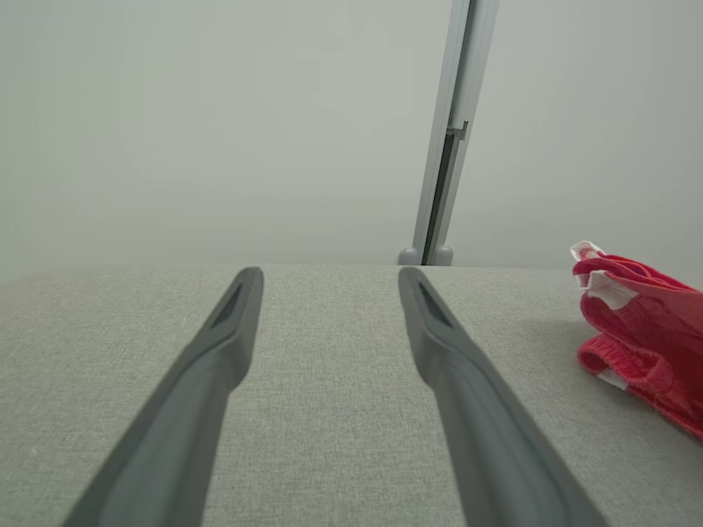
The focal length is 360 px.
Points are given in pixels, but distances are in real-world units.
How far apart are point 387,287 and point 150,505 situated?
357mm

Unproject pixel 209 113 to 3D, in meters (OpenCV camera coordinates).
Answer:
(-0.264, -0.281, 0.656)

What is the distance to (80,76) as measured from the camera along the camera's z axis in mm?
604

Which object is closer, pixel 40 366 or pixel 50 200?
pixel 40 366

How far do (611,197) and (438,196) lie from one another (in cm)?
40.6

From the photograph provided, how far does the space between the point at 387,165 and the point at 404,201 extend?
0.088 metres

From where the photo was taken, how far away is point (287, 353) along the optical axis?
0.285m

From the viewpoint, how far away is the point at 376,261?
822 millimetres

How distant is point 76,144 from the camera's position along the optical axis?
65.1 cm

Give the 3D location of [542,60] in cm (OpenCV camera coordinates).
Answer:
(36.1, -38.6, 67.9)

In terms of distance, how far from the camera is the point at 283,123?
0.678 meters

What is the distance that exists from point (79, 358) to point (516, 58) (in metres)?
0.809

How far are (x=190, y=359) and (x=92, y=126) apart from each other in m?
0.775

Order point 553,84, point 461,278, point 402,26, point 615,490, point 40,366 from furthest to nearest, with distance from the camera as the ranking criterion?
point 553,84, point 402,26, point 461,278, point 40,366, point 615,490

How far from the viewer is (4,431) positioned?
202 mm

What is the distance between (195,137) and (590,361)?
0.703m

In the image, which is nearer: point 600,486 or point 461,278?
point 600,486

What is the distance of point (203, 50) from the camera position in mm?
610

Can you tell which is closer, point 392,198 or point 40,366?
point 40,366

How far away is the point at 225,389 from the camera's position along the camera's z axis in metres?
0.075

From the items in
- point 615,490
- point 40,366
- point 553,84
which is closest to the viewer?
point 615,490

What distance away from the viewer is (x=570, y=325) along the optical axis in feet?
1.136

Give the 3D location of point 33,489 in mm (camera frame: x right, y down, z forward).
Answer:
(-173, 123, 173)
